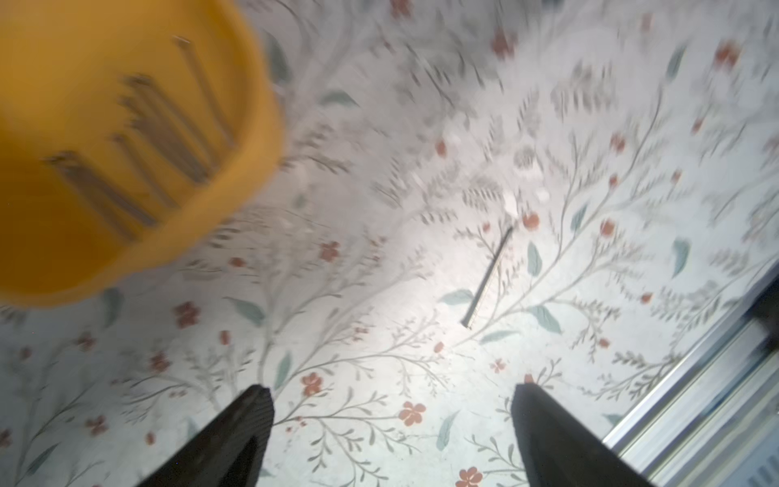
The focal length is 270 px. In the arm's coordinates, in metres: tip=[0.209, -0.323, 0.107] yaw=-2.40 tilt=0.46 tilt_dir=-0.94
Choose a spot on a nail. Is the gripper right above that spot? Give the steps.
Nail: pixel (488, 276)
Where the gripper would land: (382, 319)
Gap right in the image ≈ 0.076 m
Gap up in the image ≈ 0.027 m
Image right, in the arm's axes = (cos(yaw), sin(yaw)) = (cos(-2.40), sin(-2.40)) = (-0.737, -0.675)
Image up, in the arm's axes = (-sin(yaw), cos(yaw)) = (0.675, -0.737)
Move = gap right × image right + gap up × image up = 0.076 × (-0.737, -0.675) + 0.027 × (0.675, -0.737) = (-0.038, -0.071) m
New position = tip + move = (0.209, -0.323) + (-0.038, -0.071) = (0.171, -0.394) m
Length of the move = √((-0.038)² + (-0.071)²) = 0.081 m
Lined up (within 0.02 m)? 0.081 ≥ 0.02, so no
